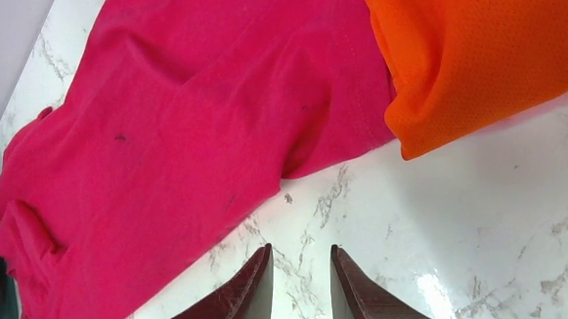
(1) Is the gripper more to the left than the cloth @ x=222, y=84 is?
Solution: no
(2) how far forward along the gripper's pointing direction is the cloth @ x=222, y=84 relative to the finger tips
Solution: 153 millimeters in the pointing direction.
